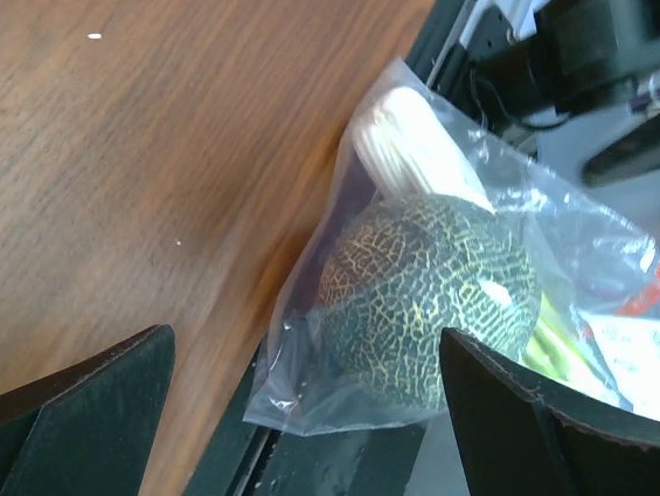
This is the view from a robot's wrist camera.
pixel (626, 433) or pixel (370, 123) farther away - Pixel (370, 123).
